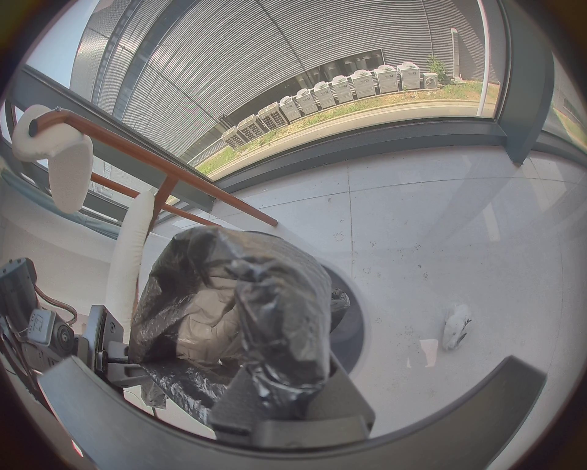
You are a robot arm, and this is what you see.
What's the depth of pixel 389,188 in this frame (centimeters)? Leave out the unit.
43.4
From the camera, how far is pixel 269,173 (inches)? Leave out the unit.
26.1
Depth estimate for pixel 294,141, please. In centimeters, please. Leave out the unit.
59.2
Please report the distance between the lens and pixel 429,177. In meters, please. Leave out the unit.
0.376
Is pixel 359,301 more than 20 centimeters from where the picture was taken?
Yes
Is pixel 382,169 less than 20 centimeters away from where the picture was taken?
No
